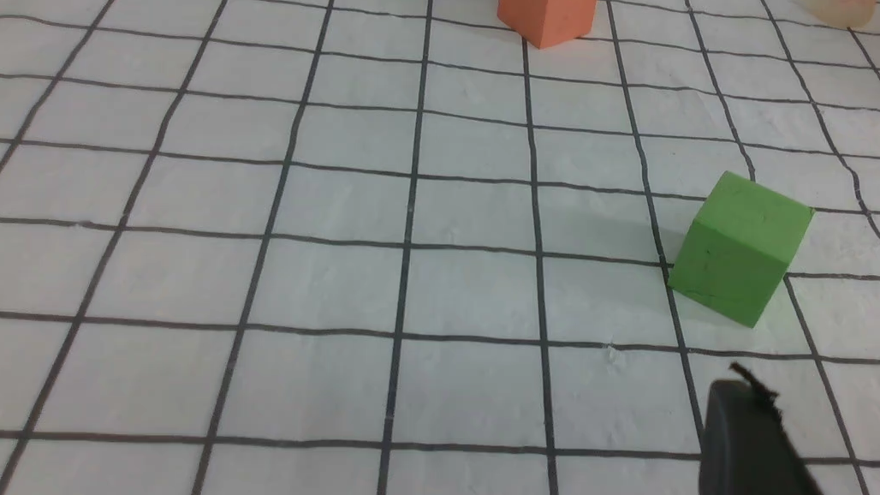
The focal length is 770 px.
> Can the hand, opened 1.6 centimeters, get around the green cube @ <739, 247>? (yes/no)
No.
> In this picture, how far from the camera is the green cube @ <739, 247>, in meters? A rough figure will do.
0.27
